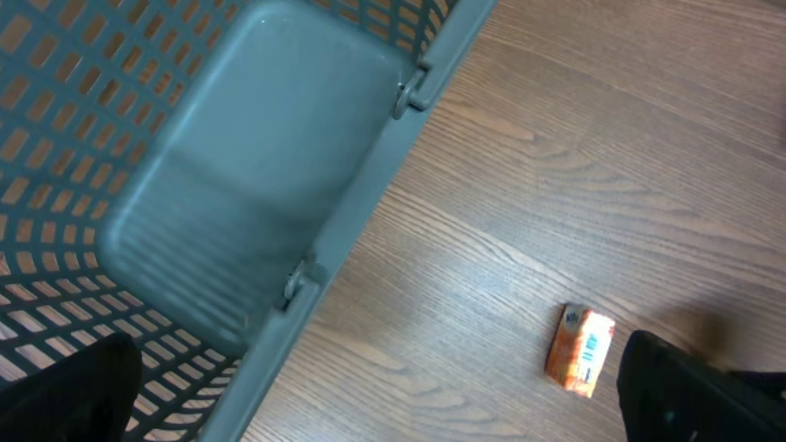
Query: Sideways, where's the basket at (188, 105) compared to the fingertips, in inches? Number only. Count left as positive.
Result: 7.8
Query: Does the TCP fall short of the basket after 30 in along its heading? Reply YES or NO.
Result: NO.
